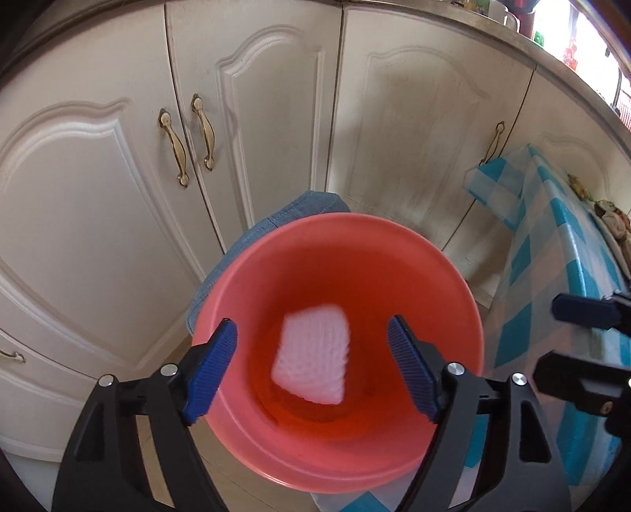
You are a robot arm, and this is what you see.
Input: am i right that the surface at (505, 188) is further from camera than the surface at (219, 344)
Answer yes or no.
Output: yes
Input: am i right that the surface at (154, 174) is further from camera than the surface at (234, 401)
Answer yes or no.
Output: yes
Input: am i right that the surface at (414, 438) is further from camera than the surface at (307, 80)
Answer yes or no.
Output: no
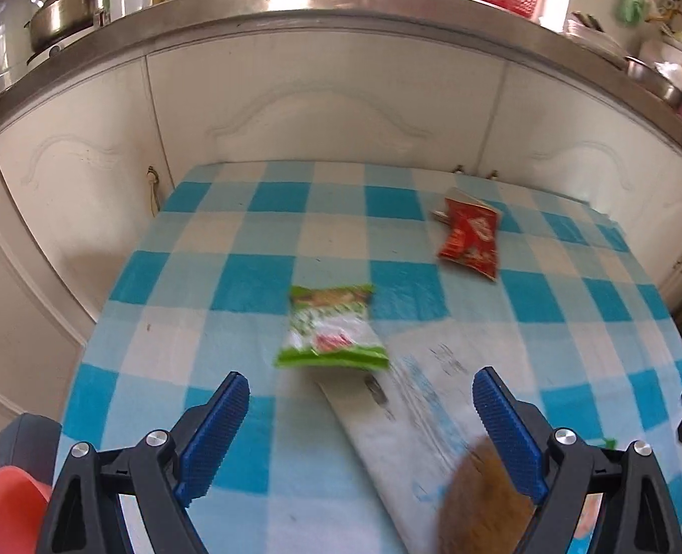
Input: am i right that the surface at (206, 348) is further from camera than the surface at (570, 168)
Answer yes or no.
Output: no
Input: am i right that the surface at (301, 310) is further from camera than the surface at (378, 119)
Answer yes or no.
Output: no
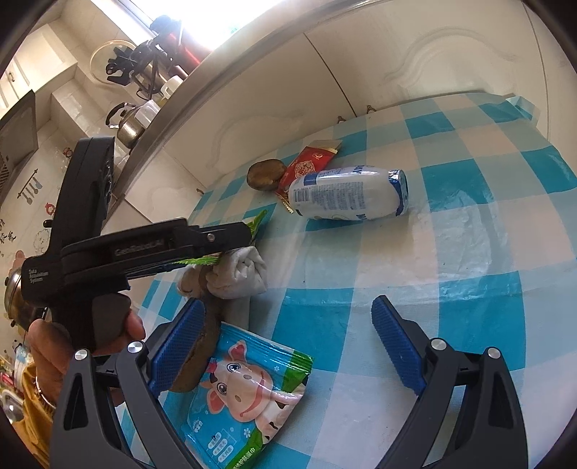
Input: am i right that the surface at (431, 88) is further from camera than the surface at (104, 239)
Answer yes or no.
Output: yes
Input: am i right that the surface at (150, 378) is further from camera than the surface at (315, 203)
Answer yes or no.
Output: no
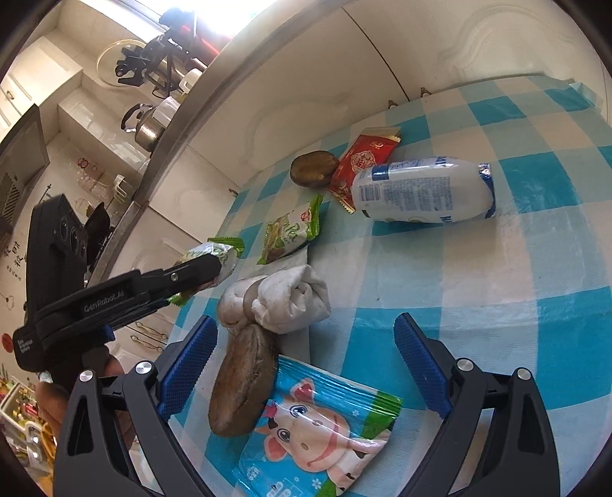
Input: am i right that the surface at (258, 273) is further from camera than the surface at (349, 401)
Answer yes or no.
Output: yes
Input: am i right that the surface at (311, 85) is further from camera than the surface at (362, 56)
Answer yes or no.
Output: yes
